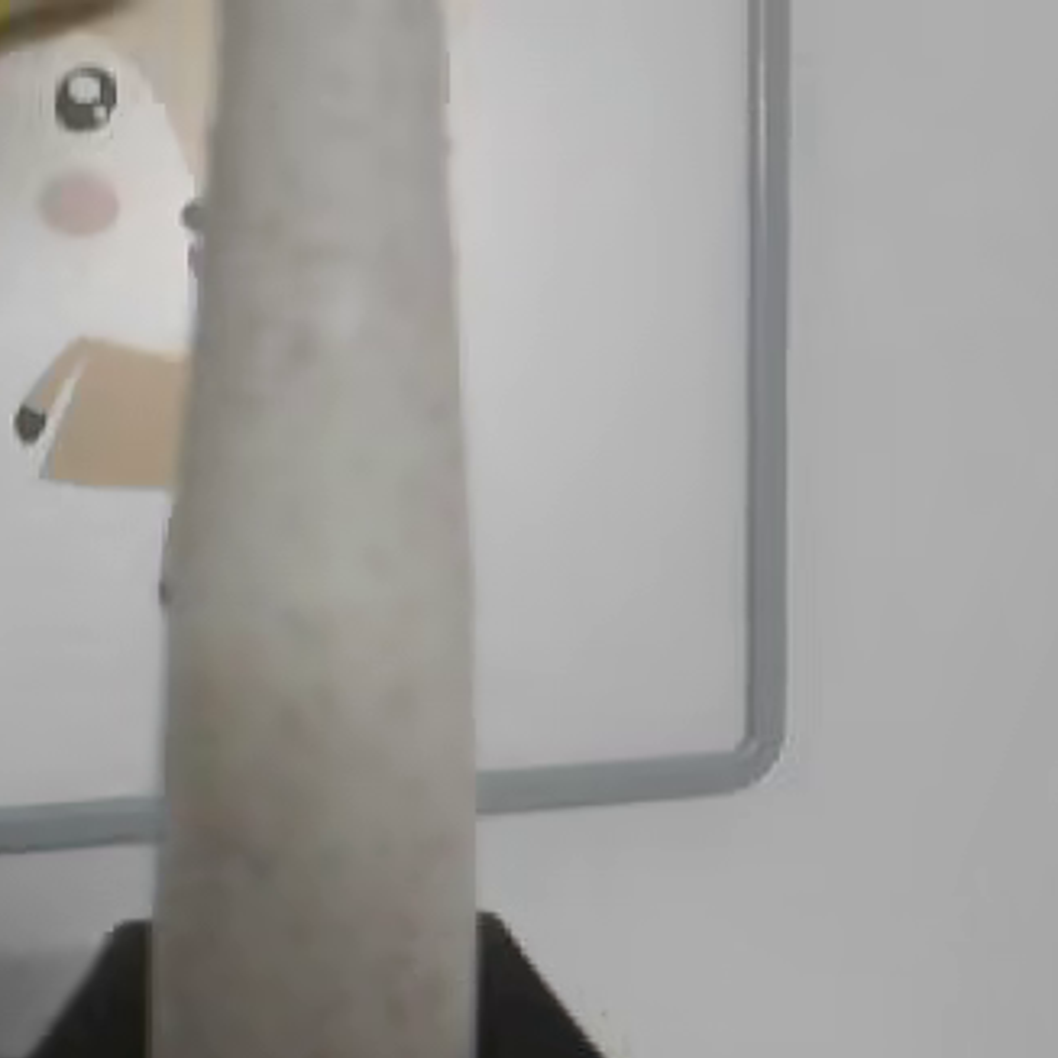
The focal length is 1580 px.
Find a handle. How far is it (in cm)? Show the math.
Location: (315, 645)
Opposite edges: (169, 651), (473, 651)
Size in the image = 473 - 169 = 304 px
Physical size: about 1.8 cm
Distance from the camera = focal length * physical size / size in the image = 1580 * 1.8 / 304 = 9.4 cm
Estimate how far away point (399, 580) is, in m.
0.089
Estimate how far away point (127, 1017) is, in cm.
10.0
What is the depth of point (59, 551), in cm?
27.6
